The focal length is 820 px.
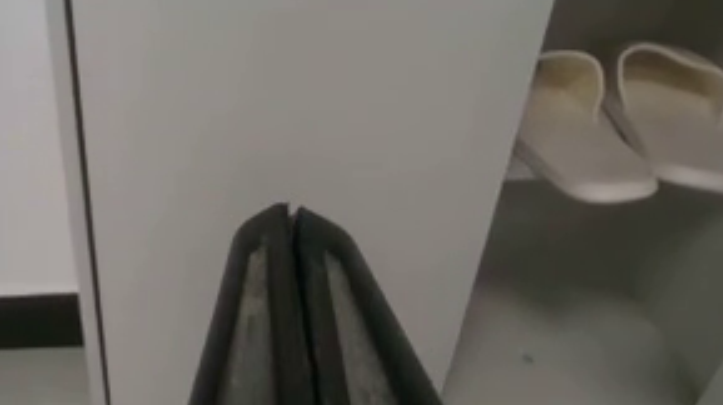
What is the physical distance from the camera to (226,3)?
41.1cm

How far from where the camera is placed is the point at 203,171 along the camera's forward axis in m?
0.461

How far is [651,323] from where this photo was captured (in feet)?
2.711

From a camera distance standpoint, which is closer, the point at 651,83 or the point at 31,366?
the point at 651,83

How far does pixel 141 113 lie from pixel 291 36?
8.9cm

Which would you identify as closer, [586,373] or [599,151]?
[599,151]

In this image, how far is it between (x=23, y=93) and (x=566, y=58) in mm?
456

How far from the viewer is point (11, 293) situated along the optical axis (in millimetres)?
821

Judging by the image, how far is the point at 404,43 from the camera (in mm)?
452

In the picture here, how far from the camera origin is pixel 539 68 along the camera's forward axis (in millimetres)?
672

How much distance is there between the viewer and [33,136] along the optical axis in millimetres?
733

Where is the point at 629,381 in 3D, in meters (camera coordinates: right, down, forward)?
(0.234, 0.161, 0.768)

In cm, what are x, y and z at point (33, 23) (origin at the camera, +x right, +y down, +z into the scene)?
(-27.7, -15.2, 66.9)

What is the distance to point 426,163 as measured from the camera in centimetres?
50.3

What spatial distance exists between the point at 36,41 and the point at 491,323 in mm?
486

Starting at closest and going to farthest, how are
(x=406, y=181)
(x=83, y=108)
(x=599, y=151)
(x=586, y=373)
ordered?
(x=83, y=108)
(x=406, y=181)
(x=599, y=151)
(x=586, y=373)

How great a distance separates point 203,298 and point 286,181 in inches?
3.87

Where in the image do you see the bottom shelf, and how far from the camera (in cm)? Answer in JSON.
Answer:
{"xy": [556, 373], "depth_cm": 76.4}
